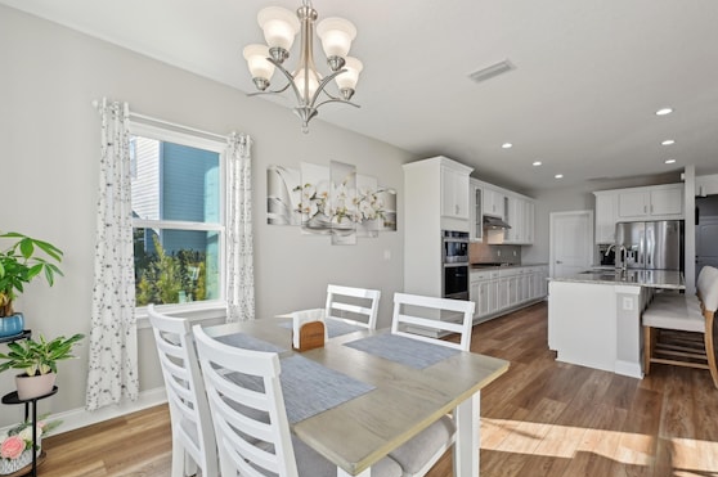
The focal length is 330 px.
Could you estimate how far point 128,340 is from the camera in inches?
94.1

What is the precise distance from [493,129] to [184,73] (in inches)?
127

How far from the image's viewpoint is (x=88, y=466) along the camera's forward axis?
1842 millimetres

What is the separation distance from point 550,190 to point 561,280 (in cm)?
477

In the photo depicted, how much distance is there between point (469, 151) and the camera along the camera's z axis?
481 cm

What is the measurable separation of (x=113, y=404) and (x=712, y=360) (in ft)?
15.7

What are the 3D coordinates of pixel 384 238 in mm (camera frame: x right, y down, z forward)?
(347, 10, 4449)

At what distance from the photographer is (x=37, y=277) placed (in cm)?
215

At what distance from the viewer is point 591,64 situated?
2543 millimetres

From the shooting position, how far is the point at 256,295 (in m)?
3.14

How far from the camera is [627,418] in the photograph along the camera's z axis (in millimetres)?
2258

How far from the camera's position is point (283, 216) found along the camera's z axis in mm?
3391

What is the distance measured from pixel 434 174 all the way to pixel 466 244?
4.00ft

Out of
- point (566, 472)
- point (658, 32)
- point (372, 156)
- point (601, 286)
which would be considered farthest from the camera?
point (372, 156)

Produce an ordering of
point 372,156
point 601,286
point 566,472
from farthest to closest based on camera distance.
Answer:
1. point 372,156
2. point 601,286
3. point 566,472

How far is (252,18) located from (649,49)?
2.71 m

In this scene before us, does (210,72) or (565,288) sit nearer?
(210,72)

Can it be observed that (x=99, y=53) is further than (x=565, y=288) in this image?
No

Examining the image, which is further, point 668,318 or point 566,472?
point 668,318

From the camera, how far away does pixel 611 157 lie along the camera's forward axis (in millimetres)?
4951

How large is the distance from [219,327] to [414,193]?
336 cm

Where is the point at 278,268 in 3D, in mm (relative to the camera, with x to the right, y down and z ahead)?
(-799, 304, 3333)

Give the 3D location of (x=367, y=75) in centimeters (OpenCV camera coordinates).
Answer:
(8, -135, 280)
